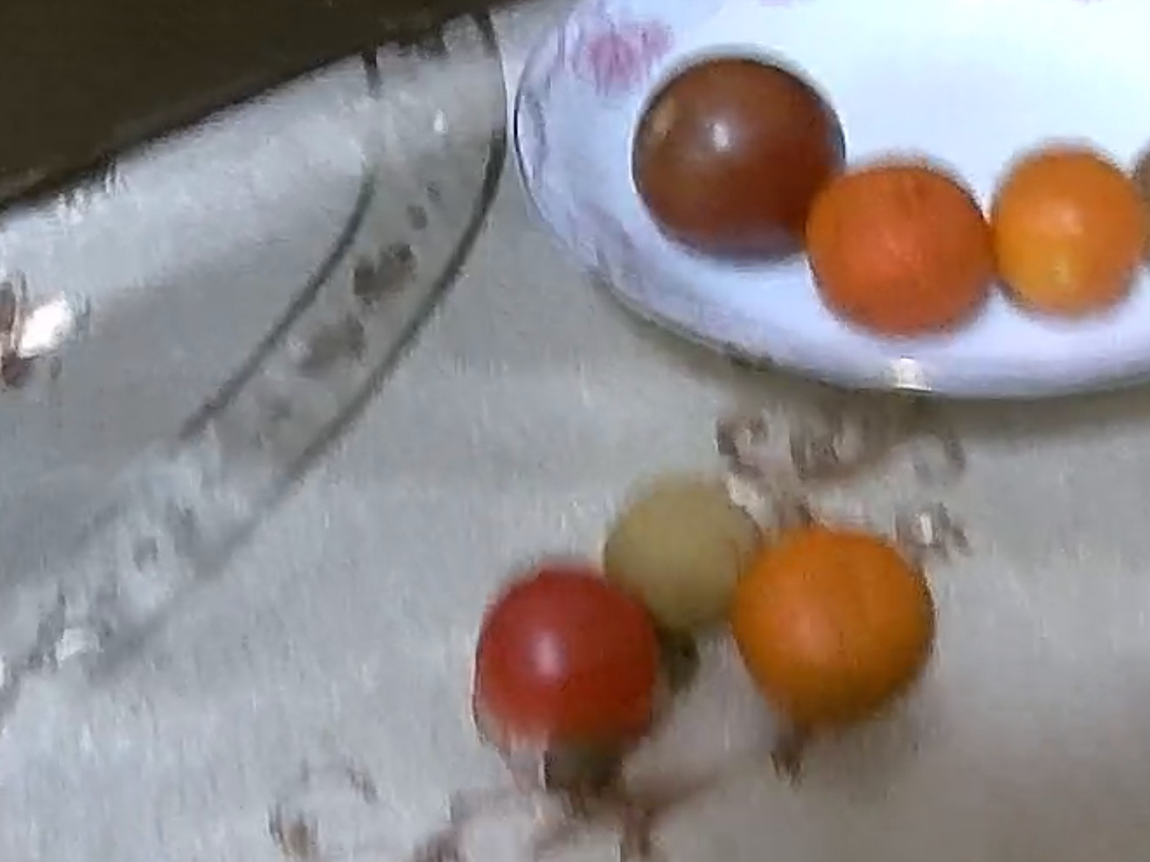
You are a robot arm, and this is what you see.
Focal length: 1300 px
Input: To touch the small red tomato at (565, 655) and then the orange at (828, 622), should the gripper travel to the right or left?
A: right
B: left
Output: A
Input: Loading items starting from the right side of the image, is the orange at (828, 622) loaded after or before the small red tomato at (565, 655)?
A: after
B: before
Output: B
